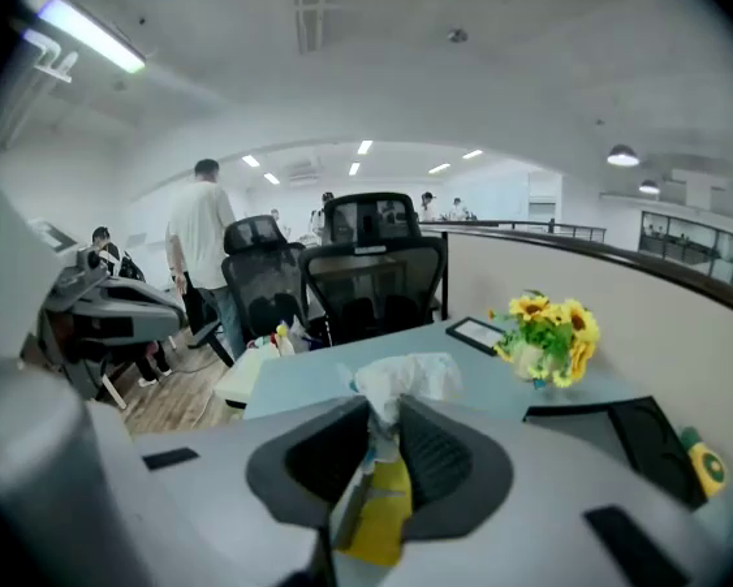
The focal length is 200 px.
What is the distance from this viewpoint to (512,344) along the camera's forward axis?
0.33m

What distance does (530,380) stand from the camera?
30.9 cm

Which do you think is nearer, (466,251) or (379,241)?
(379,241)

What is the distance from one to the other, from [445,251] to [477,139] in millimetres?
2940

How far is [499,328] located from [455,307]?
49.3 centimetres

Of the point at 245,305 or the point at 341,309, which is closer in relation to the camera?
the point at 341,309

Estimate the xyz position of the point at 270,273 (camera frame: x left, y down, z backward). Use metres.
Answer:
(0.554, -0.112, -1.082)

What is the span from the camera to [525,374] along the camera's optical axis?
30.9cm

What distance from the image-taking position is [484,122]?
80.49 inches

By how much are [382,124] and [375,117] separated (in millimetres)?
114

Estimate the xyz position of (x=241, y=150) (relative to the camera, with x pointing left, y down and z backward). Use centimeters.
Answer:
(150.9, -167.6, -184.5)

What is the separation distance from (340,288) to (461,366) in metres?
0.49

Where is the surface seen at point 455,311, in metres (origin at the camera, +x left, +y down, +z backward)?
(-0.472, 0.098, -0.983)

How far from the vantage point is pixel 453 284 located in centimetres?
94.8

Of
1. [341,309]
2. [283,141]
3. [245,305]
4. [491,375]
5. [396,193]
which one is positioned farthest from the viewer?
[283,141]

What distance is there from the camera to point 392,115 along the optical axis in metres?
1.95

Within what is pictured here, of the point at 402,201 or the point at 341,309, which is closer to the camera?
the point at 402,201

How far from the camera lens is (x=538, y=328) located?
28.8cm

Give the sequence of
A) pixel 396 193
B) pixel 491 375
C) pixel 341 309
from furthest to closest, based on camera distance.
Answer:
pixel 341 309 → pixel 396 193 → pixel 491 375

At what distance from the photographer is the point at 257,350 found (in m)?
1.02

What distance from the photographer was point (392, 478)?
8.42 inches

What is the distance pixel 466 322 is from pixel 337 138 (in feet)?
8.32

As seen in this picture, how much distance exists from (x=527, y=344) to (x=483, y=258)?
0.48m
